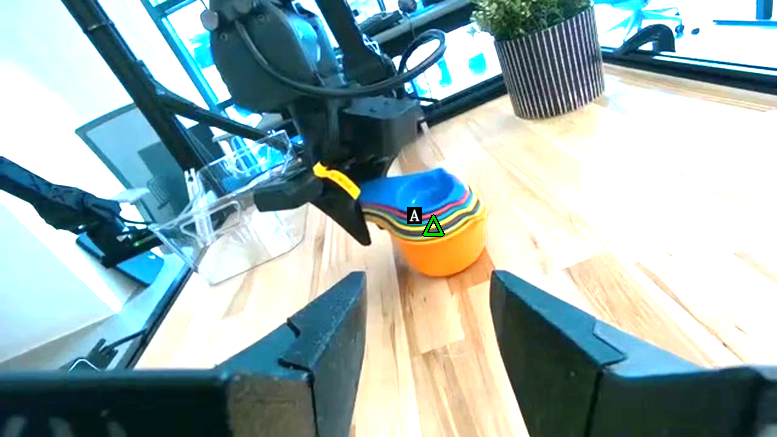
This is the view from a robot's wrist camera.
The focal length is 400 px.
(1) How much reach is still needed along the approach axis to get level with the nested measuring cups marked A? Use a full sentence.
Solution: Ignoring sideways offset, the nested measuring cups marked A is ahead of the fingertips along the gripper's axis by 20.9 centimeters.
